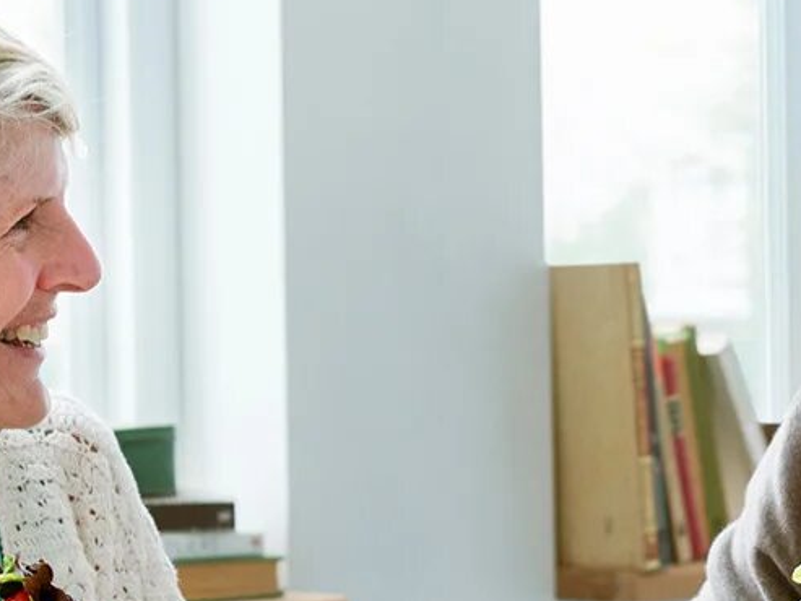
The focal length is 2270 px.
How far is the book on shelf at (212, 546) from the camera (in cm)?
280.7
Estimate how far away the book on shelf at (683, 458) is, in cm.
334.6
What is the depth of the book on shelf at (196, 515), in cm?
278.5
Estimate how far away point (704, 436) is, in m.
3.391
